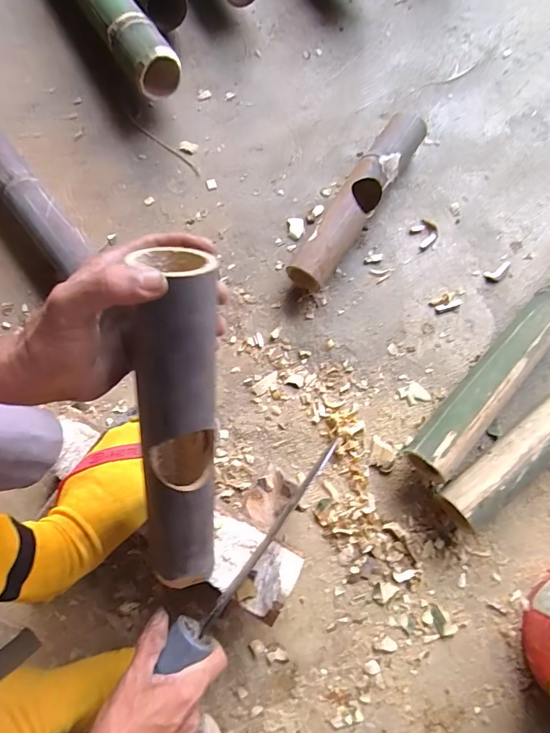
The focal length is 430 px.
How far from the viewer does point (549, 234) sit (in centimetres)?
57.4

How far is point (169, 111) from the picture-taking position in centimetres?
60.5

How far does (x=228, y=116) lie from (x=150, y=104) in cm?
10.7

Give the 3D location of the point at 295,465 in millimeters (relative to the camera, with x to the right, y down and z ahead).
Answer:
(25, 118, 516)

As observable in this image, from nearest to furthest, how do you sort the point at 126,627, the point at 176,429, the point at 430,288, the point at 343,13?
the point at 176,429, the point at 126,627, the point at 430,288, the point at 343,13

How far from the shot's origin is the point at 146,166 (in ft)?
1.975

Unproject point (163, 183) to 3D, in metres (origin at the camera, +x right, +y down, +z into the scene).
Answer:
(-0.154, -0.251, 0.594)

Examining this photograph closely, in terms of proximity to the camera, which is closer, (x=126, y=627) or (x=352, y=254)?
(x=126, y=627)

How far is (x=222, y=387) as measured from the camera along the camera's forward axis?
536 millimetres

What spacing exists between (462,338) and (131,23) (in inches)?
22.74

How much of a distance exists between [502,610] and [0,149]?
0.817 meters

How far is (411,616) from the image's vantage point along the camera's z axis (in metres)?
0.472

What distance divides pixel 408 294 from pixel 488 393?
0.531 ft

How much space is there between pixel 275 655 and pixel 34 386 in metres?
0.390

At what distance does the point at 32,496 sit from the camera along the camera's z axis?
498 mm

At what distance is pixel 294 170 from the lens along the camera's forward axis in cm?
59.7

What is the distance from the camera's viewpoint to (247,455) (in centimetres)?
51.9

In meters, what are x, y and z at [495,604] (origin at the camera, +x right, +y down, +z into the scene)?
(0.243, 0.262, 0.477)

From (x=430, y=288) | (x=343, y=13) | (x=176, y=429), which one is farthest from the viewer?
(x=343, y=13)

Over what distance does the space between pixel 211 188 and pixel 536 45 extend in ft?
1.655

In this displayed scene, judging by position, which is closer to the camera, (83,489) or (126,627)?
(83,489)

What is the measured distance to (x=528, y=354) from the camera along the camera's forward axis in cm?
48.9

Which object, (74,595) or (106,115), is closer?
(74,595)
